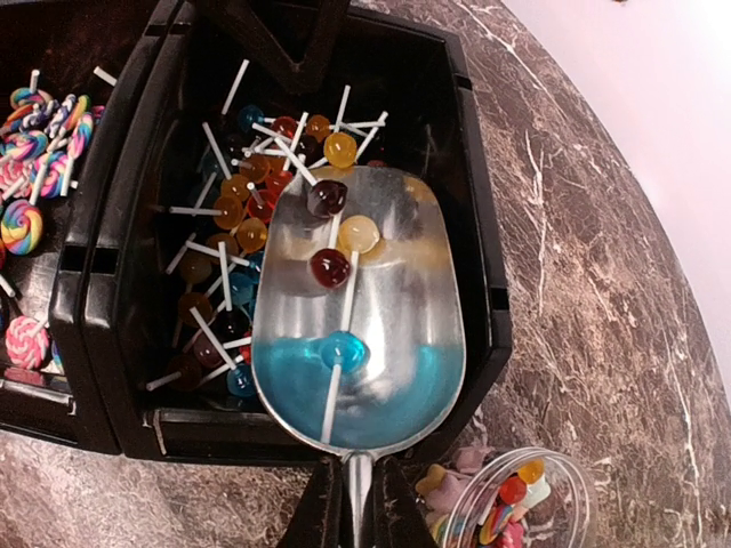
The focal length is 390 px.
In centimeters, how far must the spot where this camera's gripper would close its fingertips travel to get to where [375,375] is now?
2.8

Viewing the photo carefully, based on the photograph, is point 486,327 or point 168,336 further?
point 168,336

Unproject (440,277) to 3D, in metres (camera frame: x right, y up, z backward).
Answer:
(0.026, -0.001, -0.119)

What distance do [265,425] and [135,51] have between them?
13.4 cm

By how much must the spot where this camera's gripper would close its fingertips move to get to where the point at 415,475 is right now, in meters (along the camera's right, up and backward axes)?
(0.031, -0.053, -0.091)

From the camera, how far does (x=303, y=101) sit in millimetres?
179

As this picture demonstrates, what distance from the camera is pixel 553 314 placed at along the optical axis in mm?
252

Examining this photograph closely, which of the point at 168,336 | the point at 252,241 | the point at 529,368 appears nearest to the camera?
the point at 168,336

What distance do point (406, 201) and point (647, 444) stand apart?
313mm

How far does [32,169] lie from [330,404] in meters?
0.18

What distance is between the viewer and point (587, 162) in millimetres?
336

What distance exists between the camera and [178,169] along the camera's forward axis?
13.3 cm

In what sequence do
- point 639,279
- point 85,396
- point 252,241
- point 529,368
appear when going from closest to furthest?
1. point 85,396
2. point 252,241
3. point 529,368
4. point 639,279

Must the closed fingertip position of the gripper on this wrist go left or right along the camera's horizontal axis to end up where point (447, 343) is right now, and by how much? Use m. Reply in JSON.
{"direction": "right", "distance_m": 0.025}

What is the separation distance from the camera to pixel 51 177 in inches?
5.79

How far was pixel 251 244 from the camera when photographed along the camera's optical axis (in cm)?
16.1

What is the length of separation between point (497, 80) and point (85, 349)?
37.7cm

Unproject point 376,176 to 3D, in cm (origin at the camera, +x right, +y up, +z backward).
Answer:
(0.8, 3.7, -14.6)

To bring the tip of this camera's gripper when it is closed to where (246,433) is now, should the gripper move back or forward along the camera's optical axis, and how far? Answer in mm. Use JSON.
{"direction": "forward", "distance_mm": 24}

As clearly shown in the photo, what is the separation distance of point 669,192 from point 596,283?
231 mm

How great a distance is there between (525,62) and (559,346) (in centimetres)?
31.2

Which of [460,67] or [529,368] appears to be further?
[529,368]

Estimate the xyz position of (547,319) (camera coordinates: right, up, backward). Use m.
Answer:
(0.134, -0.031, -0.249)

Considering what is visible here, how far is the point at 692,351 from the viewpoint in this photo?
0.32 meters

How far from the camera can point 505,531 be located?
16.2 centimetres

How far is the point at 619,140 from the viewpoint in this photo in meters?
0.39

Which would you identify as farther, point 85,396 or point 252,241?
point 252,241
